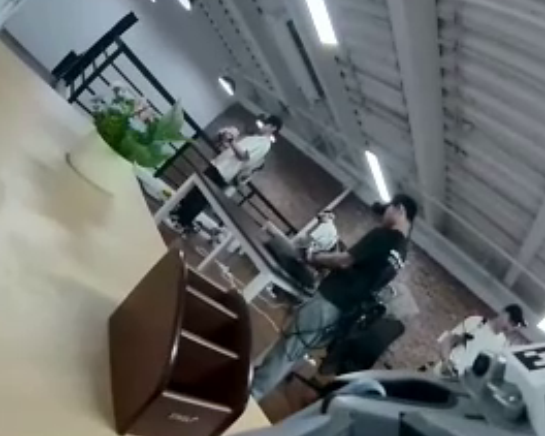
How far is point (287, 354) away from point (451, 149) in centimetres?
260.0

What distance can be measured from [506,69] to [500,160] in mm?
927

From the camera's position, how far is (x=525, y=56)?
1.528 meters

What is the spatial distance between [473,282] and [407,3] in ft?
10.971

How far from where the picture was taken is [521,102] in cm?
178.0

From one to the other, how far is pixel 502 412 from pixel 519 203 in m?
3.198

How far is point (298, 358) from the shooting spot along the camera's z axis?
1.668 meters

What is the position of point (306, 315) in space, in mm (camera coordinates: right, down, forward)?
(175, 545, 1710)

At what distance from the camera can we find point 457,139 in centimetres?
268.1

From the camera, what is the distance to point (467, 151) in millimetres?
2656

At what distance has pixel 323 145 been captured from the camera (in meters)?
4.703

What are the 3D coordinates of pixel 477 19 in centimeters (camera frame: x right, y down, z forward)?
(128.4, -145.2, 168.7)

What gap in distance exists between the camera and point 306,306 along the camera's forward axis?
1739 mm

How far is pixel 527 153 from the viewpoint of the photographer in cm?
200.0

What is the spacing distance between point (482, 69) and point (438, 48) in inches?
15.81

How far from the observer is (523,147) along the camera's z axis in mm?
2003

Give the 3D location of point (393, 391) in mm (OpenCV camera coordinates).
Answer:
(89, 139, 210)
